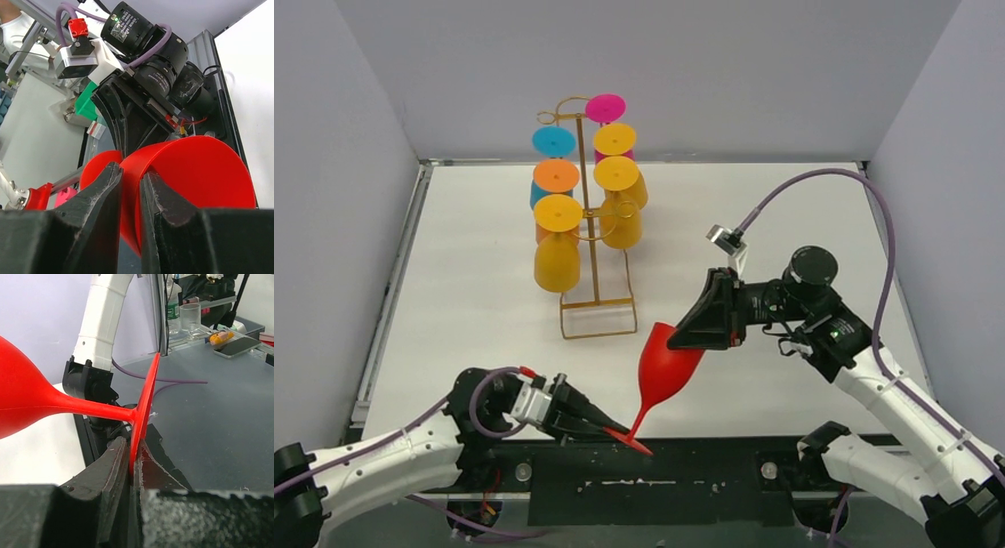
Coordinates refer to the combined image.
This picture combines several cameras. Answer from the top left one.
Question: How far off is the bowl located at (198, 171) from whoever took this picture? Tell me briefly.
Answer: Roughly 142 mm from the viewpoint.

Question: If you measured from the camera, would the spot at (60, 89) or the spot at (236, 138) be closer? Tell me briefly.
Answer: The nearer one is the spot at (236, 138).

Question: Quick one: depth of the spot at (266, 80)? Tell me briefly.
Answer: The camera is 497 mm from the spot at (266, 80).

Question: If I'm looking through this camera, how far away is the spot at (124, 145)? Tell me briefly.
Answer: Maybe 285 mm.

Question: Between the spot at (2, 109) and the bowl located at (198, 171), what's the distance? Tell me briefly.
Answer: Straight line: 2680 mm.

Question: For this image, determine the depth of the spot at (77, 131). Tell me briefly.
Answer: Close to 2875 mm.

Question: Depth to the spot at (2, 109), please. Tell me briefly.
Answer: Around 2425 mm.

